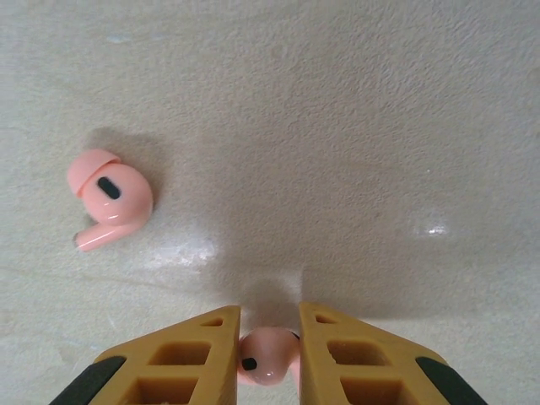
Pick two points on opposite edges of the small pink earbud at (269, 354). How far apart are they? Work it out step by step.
Actual span: about 1.5 cm
Opposite edges: (268, 386), (271, 328)
Span in pixels = sqrt((271 - 268)^2 + (386 - 328)^2) = 58 px
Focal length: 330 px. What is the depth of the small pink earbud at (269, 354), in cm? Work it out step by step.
Distance from the camera = focal length * actual span / span in pixels = 330 * 1.5 / 58 = 8.5 cm
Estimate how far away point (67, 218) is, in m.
0.097
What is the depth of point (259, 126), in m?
0.078
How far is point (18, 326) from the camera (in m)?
0.121
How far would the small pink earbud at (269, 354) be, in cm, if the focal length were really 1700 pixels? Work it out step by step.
Distance from the camera = focal length * actual span / span in pixels = 1700 * 1.5 / 58 = 44.0 cm
